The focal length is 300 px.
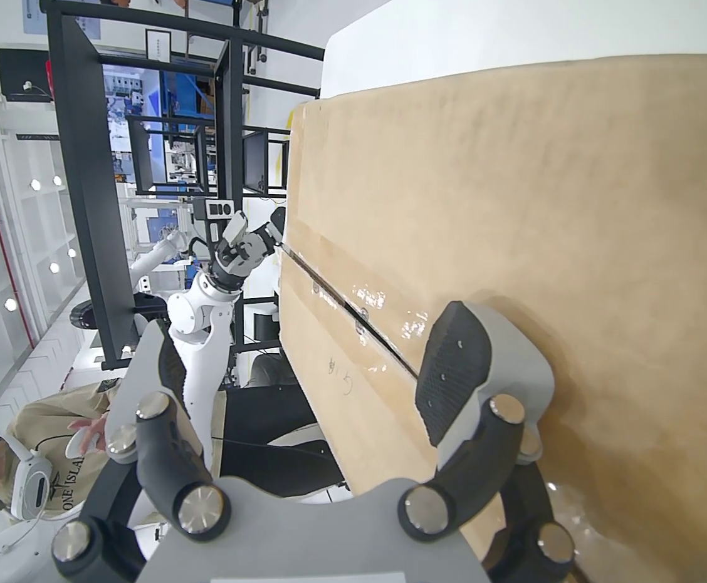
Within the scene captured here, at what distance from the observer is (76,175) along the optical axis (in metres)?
0.545

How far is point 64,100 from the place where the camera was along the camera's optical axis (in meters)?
0.489

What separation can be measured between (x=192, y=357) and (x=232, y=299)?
0.125 m

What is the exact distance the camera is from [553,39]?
0.705ft

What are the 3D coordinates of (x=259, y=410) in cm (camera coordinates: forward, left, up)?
(83.4, 27.1, -34.1)

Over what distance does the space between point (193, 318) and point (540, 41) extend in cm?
54.3

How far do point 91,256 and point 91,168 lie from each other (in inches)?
8.00

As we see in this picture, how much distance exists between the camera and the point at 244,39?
553 millimetres

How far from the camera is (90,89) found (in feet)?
1.983

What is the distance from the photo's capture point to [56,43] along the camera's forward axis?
1.455ft

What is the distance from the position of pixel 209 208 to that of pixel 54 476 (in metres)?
0.842

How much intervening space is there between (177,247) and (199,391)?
1.224 meters

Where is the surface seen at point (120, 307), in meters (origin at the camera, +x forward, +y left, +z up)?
(0.773, 0.647, -0.050)

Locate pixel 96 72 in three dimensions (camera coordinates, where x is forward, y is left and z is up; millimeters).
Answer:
(631, 625, 535)

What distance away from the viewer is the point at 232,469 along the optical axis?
770mm

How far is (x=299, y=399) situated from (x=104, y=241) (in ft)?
2.182

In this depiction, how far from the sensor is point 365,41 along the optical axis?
42.0 centimetres

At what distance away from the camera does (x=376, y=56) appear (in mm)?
404
